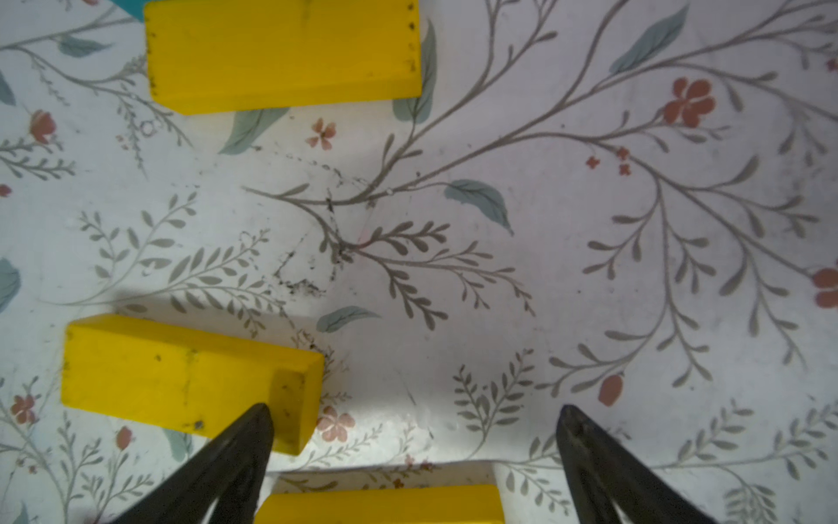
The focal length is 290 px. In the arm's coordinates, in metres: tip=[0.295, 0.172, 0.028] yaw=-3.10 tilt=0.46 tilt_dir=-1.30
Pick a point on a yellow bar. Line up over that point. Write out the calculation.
Yellow bar: at (181, 379)
Going straight down, the gripper lands at: (421, 401)
Error right in the picture ≈ -0.082 m
Error up in the picture ≈ 0.009 m
Picture right, in the arm's axes = (cos(yaw), sin(yaw)) = (cos(-3.10), sin(-3.10)) = (-0.999, -0.042)
Picture up, in the arm's axes = (-sin(yaw), cos(yaw)) = (0.042, -0.999)
Move = error right · picture right + error up · picture up = -0.082 · (-0.999, -0.042) + 0.009 · (0.042, -0.999) = (0.082, -0.006) m
New position = tip + move = (0.295, 0.172) + (0.082, -0.006) = (0.377, 0.166) m
Distance to move = √(0.082² + (-0.006)²) = 0.082 m
Lined up to begin with (within 0.02 m)? 0.082 ≥ 0.02, so no
